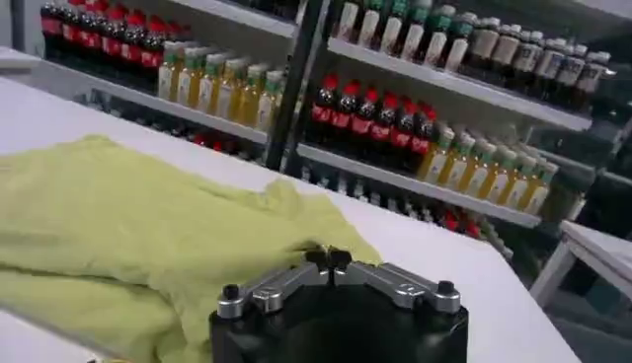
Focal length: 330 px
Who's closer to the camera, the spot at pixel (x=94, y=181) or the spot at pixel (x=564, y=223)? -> The spot at pixel (x=94, y=181).
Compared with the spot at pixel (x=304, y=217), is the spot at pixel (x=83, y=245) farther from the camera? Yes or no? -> No.
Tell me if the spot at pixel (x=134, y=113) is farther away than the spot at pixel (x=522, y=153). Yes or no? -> Yes.
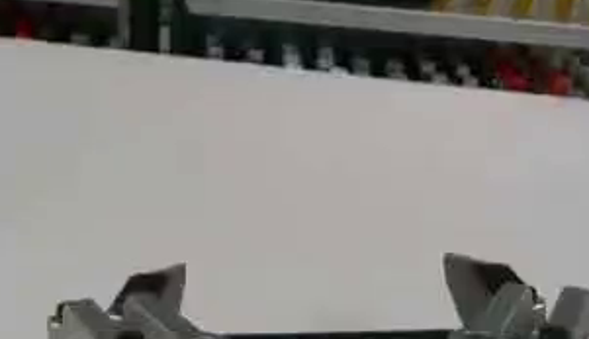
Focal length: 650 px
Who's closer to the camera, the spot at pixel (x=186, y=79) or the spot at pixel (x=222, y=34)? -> The spot at pixel (x=186, y=79).
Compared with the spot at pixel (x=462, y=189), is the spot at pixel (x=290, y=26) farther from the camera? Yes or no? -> Yes.
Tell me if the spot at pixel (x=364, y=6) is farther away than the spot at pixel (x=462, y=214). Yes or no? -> Yes.
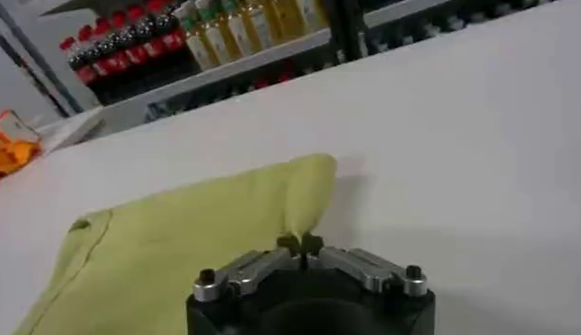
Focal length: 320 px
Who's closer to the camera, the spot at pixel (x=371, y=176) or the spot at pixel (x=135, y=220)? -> The spot at pixel (x=371, y=176).
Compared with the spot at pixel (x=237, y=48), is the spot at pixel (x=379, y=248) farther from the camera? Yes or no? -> No.
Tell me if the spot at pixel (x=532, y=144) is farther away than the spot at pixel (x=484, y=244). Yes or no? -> Yes.
